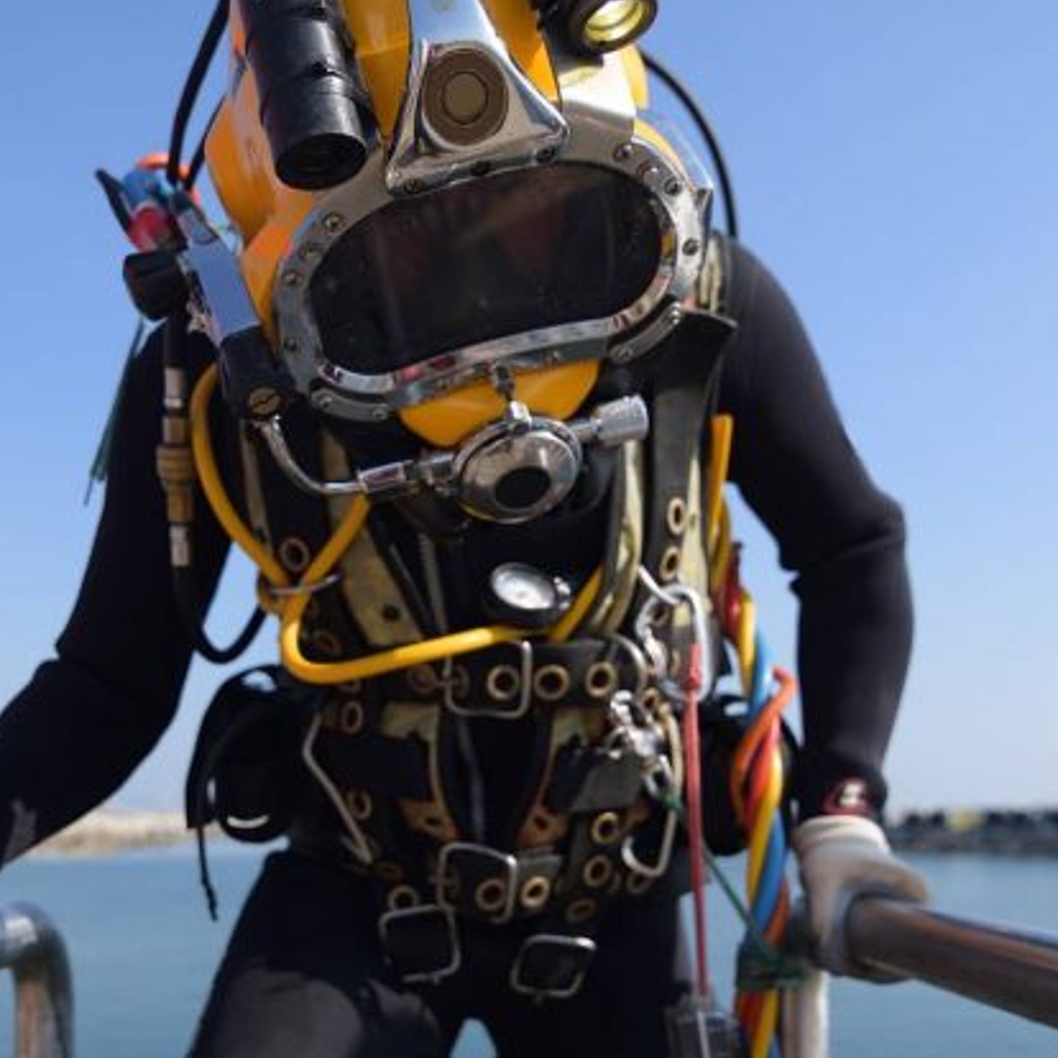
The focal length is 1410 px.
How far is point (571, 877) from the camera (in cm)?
81.8
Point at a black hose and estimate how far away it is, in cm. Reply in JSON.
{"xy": [195, 88], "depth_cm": 91.0}
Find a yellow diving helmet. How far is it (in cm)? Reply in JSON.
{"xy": [440, 106], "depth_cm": 67.8}
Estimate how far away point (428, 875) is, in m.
0.806
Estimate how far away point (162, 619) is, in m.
0.883
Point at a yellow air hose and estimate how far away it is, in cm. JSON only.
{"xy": [325, 563], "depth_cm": 76.3}
